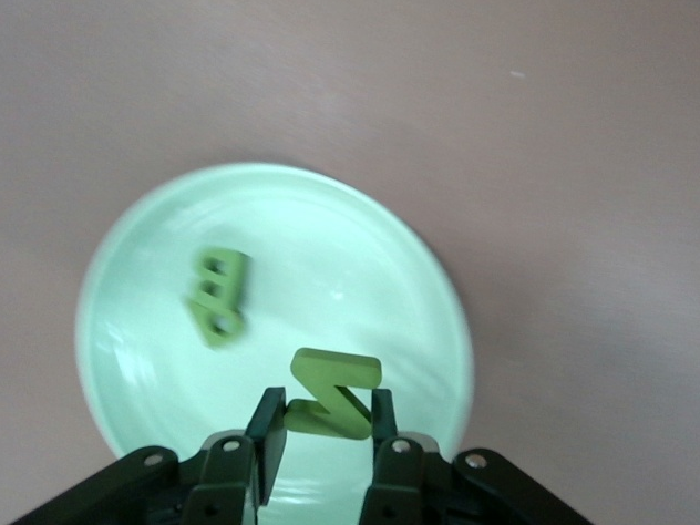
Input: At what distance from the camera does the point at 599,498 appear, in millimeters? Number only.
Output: 230
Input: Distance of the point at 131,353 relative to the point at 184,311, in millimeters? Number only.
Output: 39
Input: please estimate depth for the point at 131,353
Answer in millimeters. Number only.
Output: 240
